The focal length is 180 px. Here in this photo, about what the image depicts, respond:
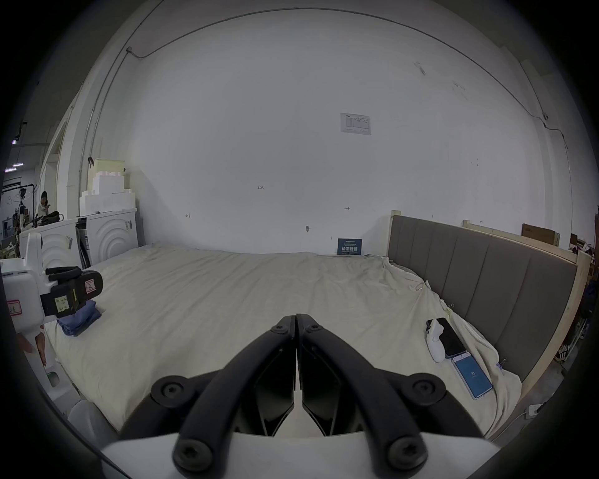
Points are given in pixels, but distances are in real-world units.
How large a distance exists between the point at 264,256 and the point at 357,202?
2.427 ft

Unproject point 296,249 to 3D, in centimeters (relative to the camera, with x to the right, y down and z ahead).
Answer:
(-2.3, 6.7, 127.3)

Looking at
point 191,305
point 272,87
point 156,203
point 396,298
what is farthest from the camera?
point 156,203

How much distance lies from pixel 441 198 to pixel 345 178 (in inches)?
33.47

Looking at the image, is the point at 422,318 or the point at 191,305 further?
the point at 191,305

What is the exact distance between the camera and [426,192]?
1.130 m

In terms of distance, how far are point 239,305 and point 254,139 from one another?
1.115 metres

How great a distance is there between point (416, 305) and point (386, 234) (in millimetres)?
787

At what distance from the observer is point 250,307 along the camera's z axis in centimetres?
56.2

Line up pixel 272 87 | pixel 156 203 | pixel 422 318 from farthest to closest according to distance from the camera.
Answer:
pixel 156 203 > pixel 272 87 > pixel 422 318

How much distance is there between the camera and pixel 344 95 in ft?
3.328

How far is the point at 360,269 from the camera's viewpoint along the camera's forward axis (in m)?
0.902

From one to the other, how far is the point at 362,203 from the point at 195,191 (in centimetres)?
128.0

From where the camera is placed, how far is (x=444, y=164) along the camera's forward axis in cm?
106.4

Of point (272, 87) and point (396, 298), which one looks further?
point (272, 87)

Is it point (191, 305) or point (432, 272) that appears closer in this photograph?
point (191, 305)

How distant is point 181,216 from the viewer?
1271 mm

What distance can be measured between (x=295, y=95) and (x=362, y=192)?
887mm

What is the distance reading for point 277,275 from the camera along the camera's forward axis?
845 mm

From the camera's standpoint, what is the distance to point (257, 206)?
122.7 cm

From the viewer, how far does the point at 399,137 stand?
3.476 feet

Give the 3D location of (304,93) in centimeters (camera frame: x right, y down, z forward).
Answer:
(3.4, -109.1, 102.9)

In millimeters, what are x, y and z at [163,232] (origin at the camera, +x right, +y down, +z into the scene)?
(-1236, -68, 1307)
